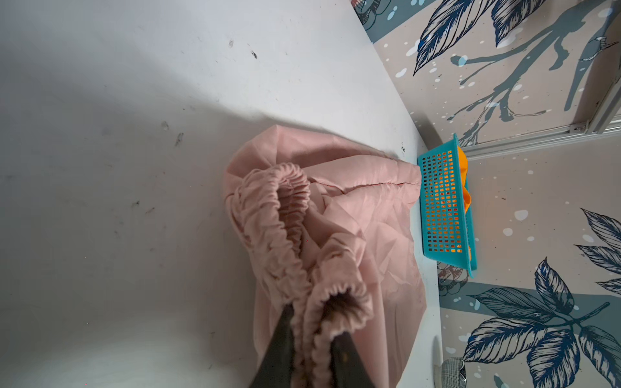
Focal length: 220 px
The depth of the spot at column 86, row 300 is 10.2 cm.
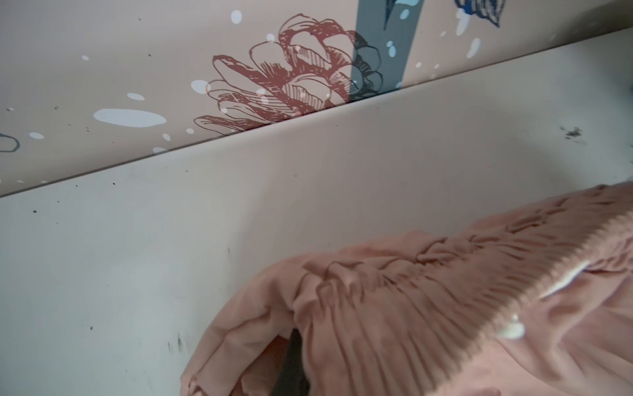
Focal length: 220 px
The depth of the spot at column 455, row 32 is 30.6 cm.
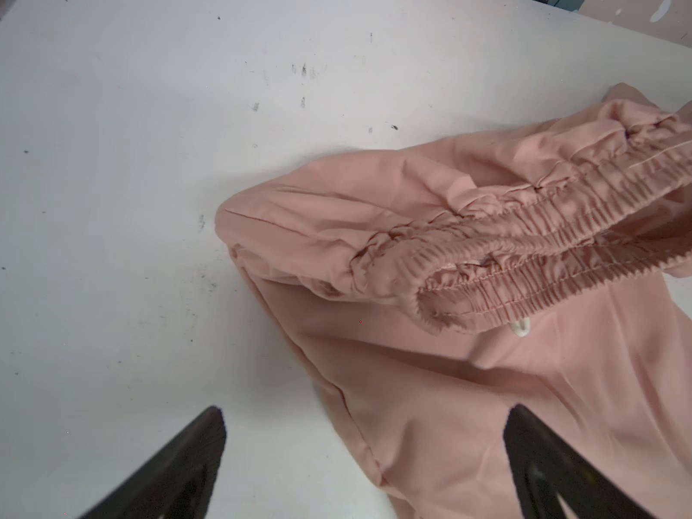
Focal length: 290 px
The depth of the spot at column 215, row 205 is 21.5 cm.
